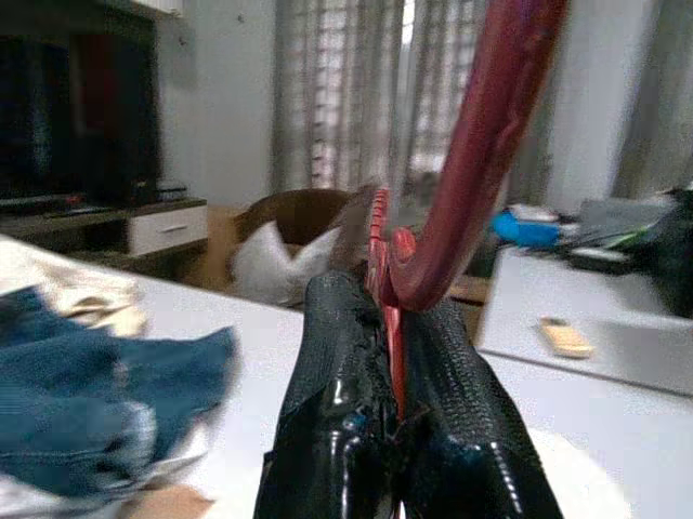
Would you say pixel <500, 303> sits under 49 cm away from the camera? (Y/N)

N.

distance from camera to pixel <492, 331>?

73 cm.

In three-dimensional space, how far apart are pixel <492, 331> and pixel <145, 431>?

54 cm.

